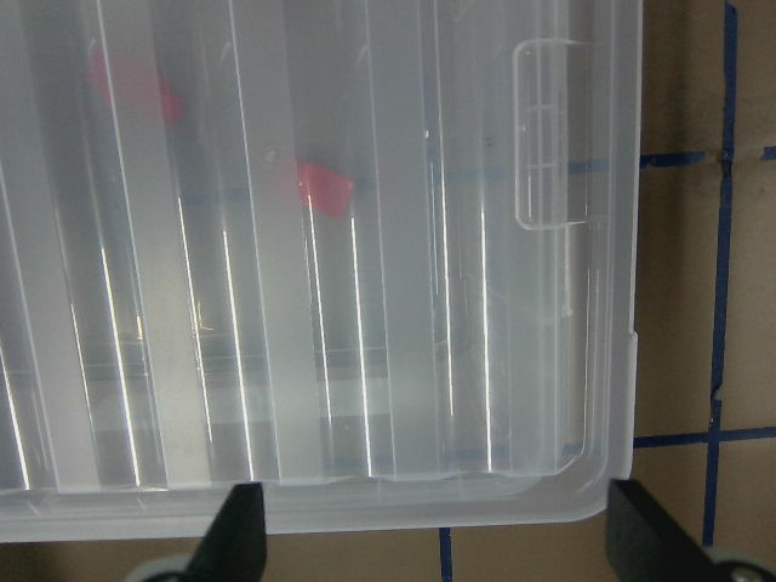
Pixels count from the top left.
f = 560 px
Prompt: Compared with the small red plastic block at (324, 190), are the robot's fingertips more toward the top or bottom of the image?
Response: bottom

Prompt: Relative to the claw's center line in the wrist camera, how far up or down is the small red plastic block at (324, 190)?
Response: up: 10.4cm

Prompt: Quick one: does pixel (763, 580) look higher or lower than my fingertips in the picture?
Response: lower

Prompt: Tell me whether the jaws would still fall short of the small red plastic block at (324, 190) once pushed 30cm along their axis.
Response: no

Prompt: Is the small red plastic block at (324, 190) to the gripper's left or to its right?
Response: left

